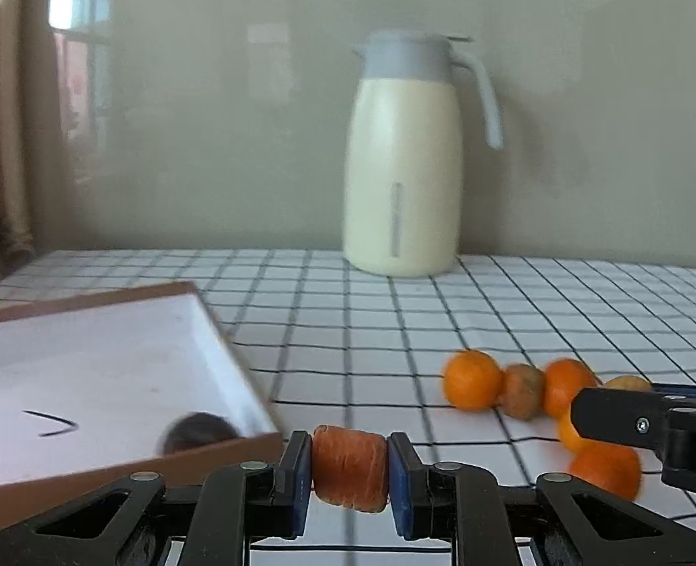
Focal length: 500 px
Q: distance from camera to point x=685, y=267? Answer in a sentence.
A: The distance between the camera and point x=685, y=267 comes out to 641 millimetres.
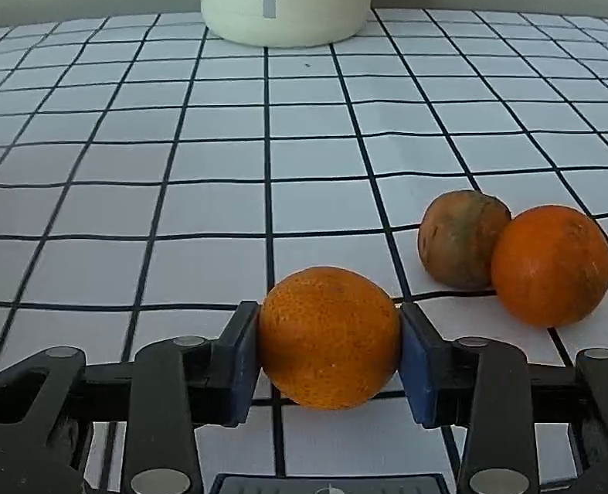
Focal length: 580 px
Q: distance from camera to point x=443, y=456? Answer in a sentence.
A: The distance between the camera and point x=443, y=456 comes out to 150 millimetres.
